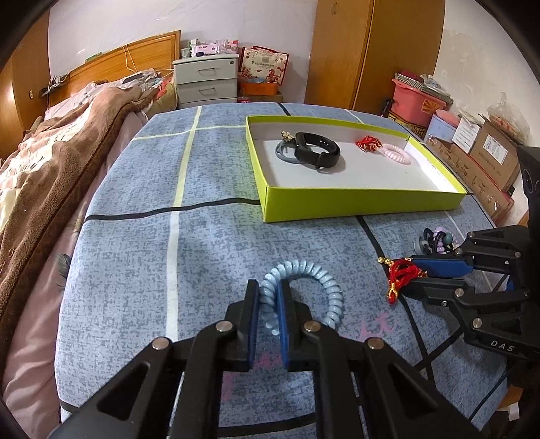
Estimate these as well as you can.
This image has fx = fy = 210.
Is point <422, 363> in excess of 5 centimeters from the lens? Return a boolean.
true
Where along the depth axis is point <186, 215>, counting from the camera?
15.6 centimeters
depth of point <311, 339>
7.3 centimeters
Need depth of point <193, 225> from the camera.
15.0 centimeters
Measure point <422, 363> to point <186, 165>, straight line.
27.2 centimeters
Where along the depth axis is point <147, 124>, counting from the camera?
27.7 centimeters
